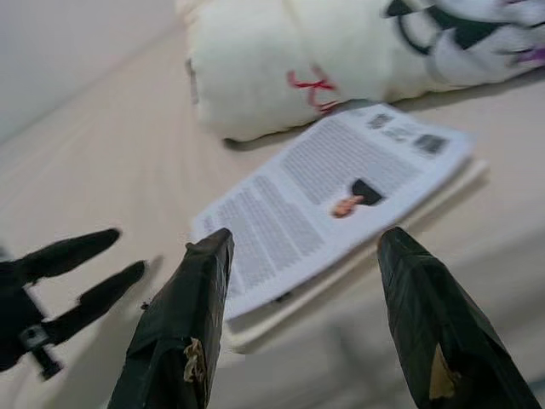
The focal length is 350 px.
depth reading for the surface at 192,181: 37 cm
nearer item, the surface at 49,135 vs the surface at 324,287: the surface at 324,287
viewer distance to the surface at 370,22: 25 cm
